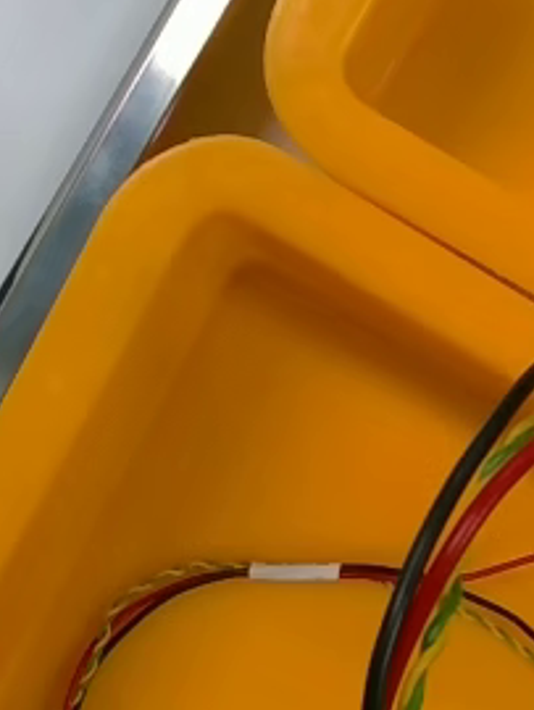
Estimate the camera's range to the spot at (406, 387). 27.2 centimetres.
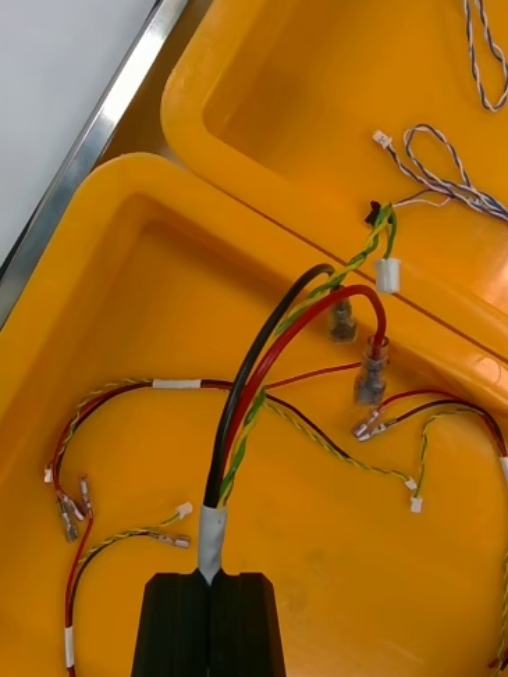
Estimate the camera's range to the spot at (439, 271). 28.0 centimetres.
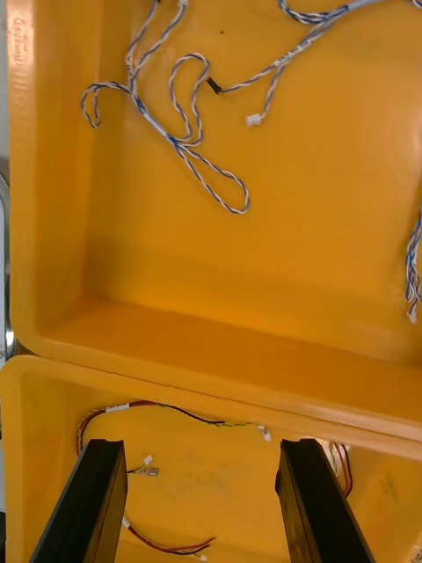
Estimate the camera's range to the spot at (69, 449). 35.0 centimetres.
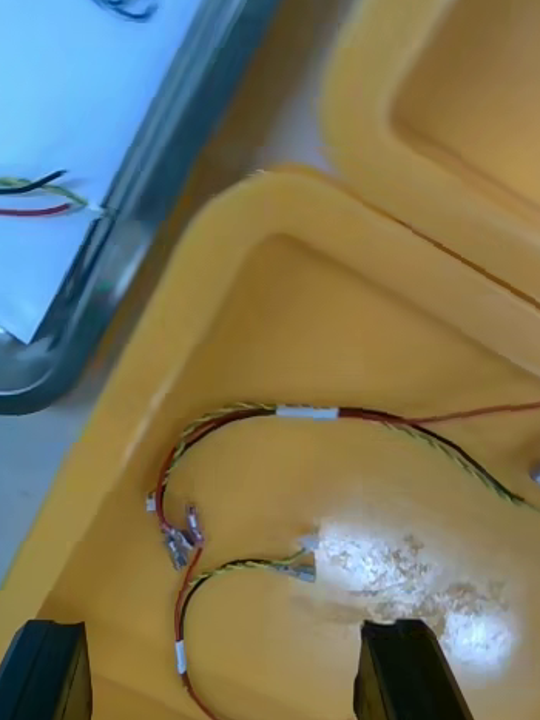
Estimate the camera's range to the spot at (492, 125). 19.8 centimetres.
